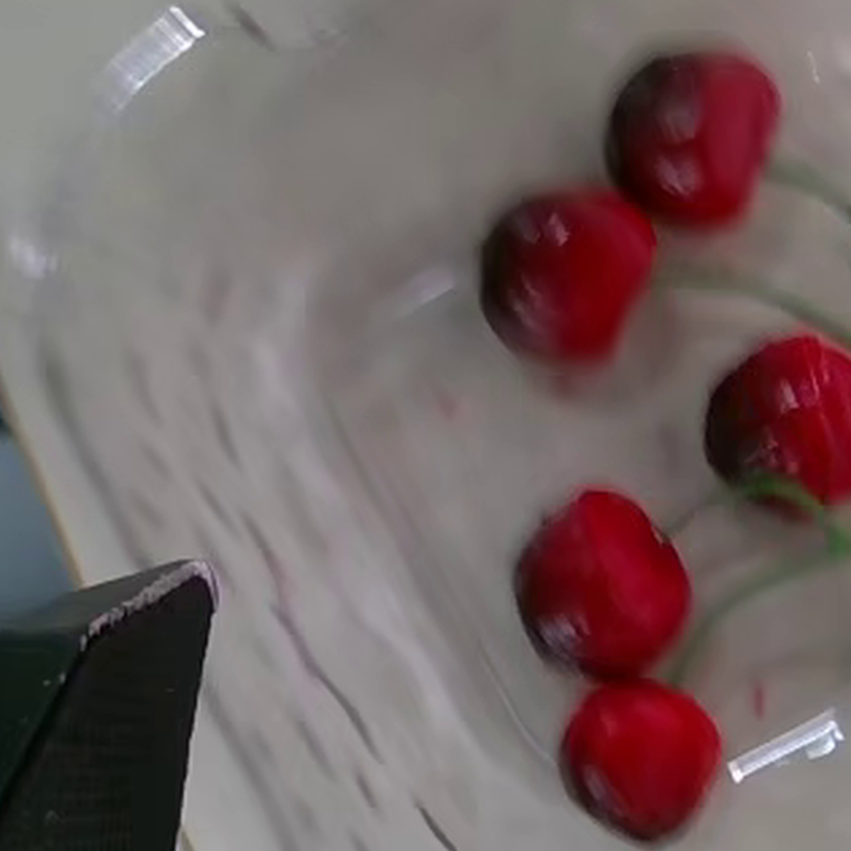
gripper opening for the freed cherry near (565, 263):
1.1 inches.
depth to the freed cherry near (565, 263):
7.1 inches.
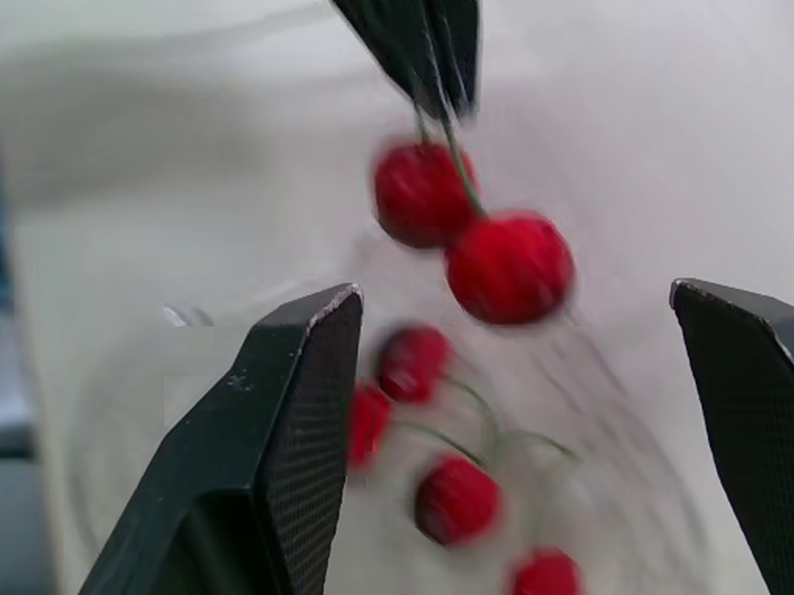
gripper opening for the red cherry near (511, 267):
1.0 inches.
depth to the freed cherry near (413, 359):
9.2 inches.
